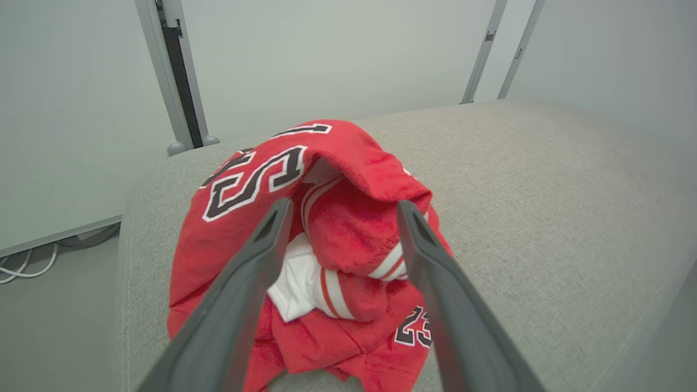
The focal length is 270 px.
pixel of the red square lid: No red square lid in this image.
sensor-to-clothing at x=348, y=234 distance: 15 centimeters.
